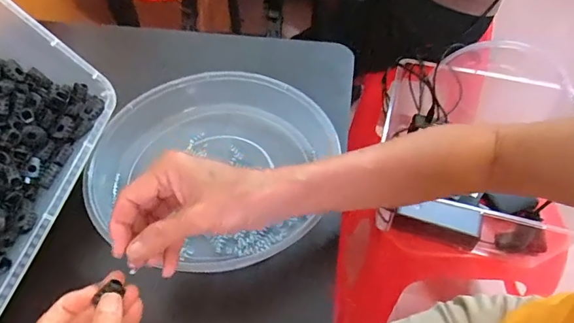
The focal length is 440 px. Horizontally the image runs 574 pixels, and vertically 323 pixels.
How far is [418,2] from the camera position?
91.4 cm

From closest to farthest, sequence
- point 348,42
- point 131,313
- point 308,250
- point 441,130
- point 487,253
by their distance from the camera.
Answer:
point 131,313
point 441,130
point 308,250
point 487,253
point 348,42

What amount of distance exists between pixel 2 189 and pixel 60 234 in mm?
99

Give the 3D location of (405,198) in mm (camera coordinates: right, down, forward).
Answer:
(102, 32, 378)

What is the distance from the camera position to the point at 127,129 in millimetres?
463

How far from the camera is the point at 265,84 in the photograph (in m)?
0.489

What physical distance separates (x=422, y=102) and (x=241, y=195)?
1.976 feet

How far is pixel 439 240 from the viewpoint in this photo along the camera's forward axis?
71.1cm

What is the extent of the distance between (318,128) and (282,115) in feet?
0.156

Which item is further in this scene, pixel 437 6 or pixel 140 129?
pixel 437 6

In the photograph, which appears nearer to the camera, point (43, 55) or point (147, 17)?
point (43, 55)

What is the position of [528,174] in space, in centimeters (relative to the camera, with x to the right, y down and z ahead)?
(19.7, 1.0, 35.9)

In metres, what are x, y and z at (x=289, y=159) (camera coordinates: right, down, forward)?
(0.003, -0.002, 0.482)

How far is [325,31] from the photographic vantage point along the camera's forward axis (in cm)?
98.9

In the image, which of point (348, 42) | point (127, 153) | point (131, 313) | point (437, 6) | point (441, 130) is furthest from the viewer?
point (348, 42)

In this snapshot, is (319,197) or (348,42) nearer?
(319,197)

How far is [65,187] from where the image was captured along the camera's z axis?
0.368 m

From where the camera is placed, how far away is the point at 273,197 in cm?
30.8

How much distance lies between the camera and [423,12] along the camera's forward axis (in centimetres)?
92.8

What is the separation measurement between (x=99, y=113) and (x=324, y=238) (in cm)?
24.0

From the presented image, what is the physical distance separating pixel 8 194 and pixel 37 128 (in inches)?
2.41

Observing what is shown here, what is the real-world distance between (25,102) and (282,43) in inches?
12.62

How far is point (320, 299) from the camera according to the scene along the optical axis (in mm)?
404
